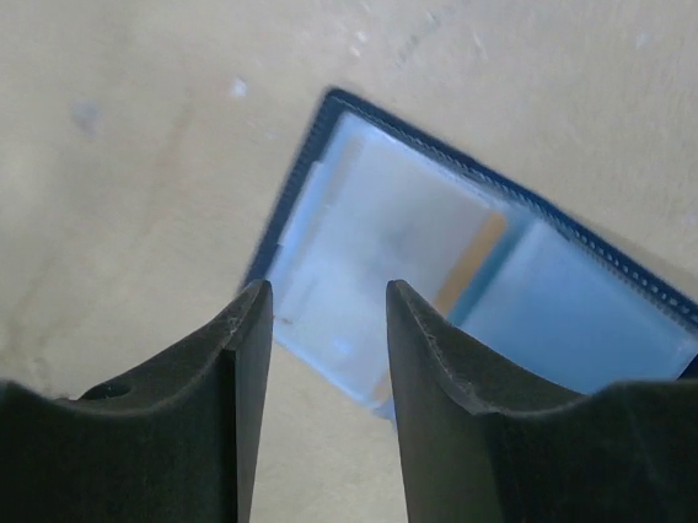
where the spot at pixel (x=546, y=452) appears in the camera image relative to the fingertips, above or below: Below.
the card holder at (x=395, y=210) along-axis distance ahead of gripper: 4.6 cm.
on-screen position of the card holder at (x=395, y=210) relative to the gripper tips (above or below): Above.
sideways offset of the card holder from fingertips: Right 2.3 cm.
